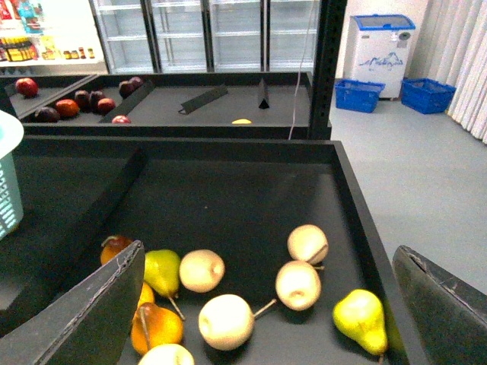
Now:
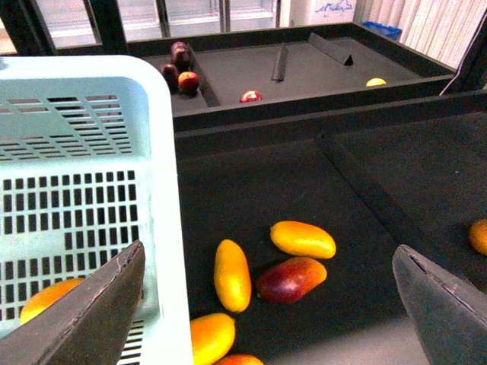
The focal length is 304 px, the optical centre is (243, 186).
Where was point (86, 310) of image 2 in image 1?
on the gripper
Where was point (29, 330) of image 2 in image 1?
on the gripper
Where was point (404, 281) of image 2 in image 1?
on the gripper
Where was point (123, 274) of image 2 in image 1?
on the gripper
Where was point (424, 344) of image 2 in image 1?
on the gripper
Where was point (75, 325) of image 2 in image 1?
on the gripper
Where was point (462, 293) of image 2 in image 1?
on the gripper
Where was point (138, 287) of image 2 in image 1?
on the gripper
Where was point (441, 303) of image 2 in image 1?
on the gripper
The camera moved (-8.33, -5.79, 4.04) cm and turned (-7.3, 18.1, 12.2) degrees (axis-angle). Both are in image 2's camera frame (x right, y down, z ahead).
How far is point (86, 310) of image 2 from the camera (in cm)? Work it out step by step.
Match in image 1: it moves with the camera, so can't triangulate
Depth ~ 6.9 cm
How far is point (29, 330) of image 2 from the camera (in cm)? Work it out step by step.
Match in image 1: it moves with the camera, so can't triangulate
Depth ~ 6.3 cm
